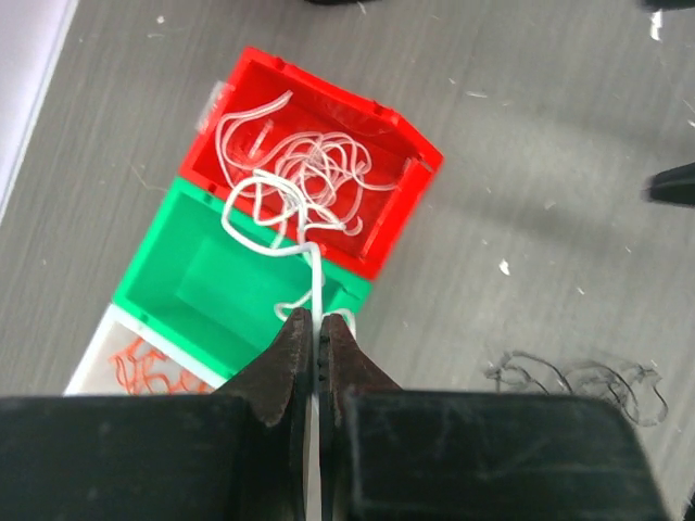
Q: Who's farther from the camera here, point <165, 418> or point <226, 76>? Return JSON.
A: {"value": "point <226, 76>"}
Q: I'd like the distance from the camera to point <7, 137>. Answer in millimeters. Return JSON.
A: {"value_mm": 490}
Q: What's the camera depth reading for point <141, 319> in millimeters? Return JSON.
A: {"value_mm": 378}
Q: How far does point <609, 36> lie from the point of view of this shot in millimeters? Return JSON.
A: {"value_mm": 403}
Q: What is the depth value of point <276, 67> in millimeters? Return JSON.
A: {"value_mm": 368}
Q: How distant is point <141, 319> from point <7, 137> in millimeters? Return JSON.
A: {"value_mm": 296}
